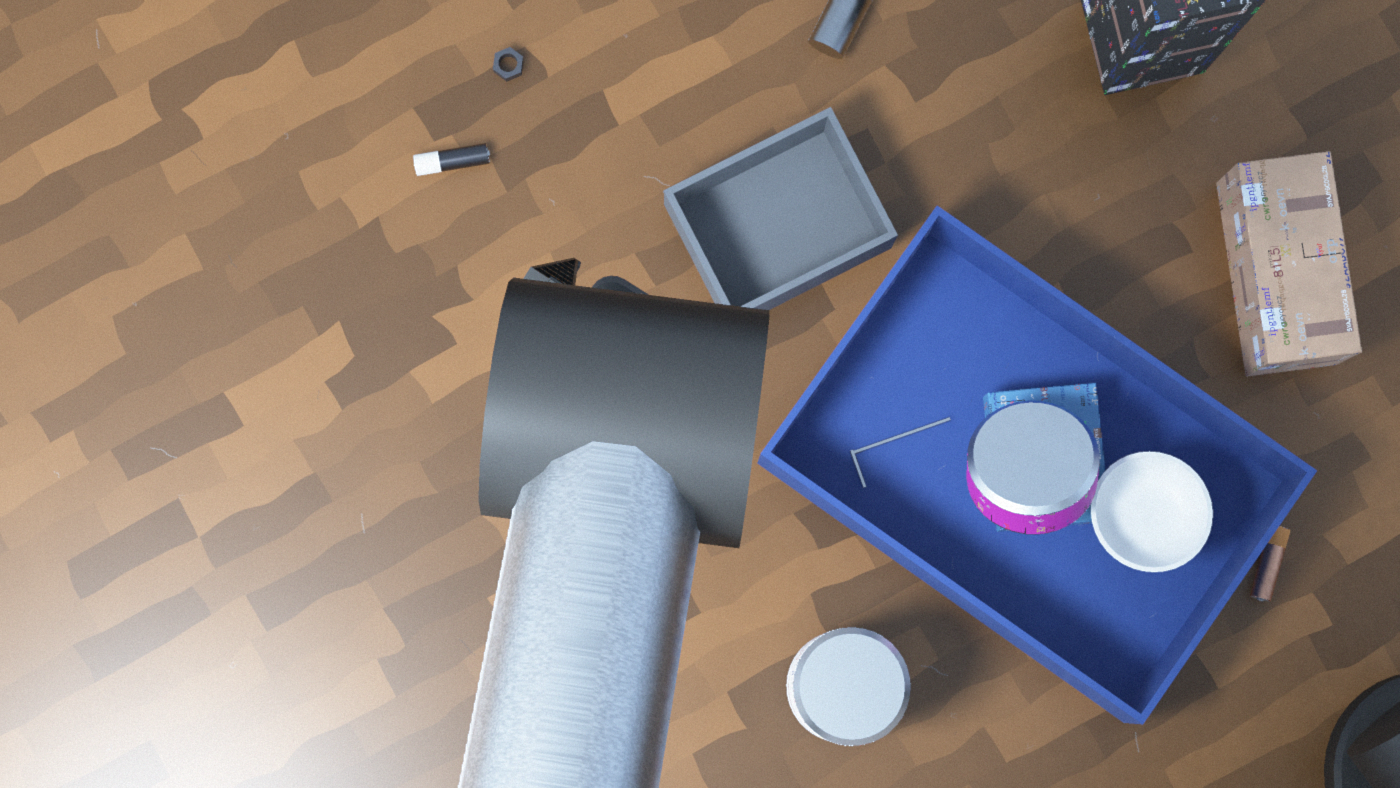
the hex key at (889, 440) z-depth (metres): 1.80
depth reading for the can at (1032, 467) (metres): 1.71
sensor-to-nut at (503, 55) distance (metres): 1.82
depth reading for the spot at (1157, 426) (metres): 1.80
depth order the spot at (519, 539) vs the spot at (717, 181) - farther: spot at (717, 181)
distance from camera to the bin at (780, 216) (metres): 1.81
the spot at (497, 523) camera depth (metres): 1.79
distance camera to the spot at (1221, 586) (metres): 1.74
